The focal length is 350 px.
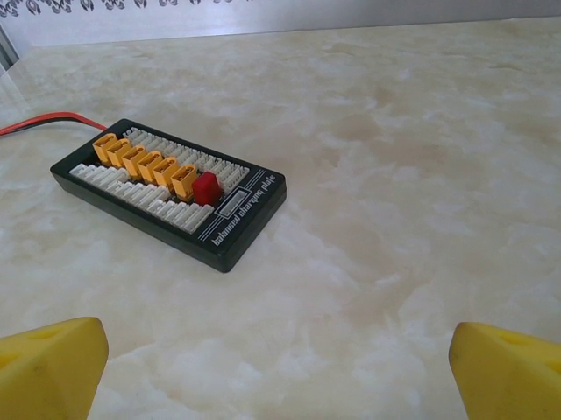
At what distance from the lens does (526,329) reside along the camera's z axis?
15.8 centimetres

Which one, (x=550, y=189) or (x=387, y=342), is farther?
(x=550, y=189)

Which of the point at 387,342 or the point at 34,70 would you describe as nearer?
the point at 387,342

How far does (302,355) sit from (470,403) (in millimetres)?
80

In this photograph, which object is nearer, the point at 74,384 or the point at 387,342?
the point at 74,384

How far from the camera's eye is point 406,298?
0.171 metres

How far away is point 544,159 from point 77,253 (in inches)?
12.18

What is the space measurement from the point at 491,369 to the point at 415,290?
0.323 feet

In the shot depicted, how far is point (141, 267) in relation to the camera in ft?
0.630

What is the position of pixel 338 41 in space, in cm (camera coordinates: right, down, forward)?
(7.1, -18.9, 37.8)

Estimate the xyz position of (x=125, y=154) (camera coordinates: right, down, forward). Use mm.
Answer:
(-95, -37, 219)

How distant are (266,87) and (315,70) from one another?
55mm

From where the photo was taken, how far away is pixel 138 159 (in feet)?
0.716

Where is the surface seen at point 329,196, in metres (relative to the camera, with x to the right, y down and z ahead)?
(0.035, -0.011, 0.221)

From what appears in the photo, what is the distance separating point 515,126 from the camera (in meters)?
0.260

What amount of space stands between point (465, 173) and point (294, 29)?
0.914 ft

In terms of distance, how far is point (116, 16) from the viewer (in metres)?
0.389

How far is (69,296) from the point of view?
18.2cm

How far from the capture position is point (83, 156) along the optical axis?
23.1 cm

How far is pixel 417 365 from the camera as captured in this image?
5.90 inches

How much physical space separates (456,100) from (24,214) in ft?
1.110

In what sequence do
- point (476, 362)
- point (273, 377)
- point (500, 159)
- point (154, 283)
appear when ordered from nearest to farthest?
1. point (476, 362)
2. point (273, 377)
3. point (154, 283)
4. point (500, 159)

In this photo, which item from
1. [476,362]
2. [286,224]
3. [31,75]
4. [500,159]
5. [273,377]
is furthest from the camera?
[31,75]
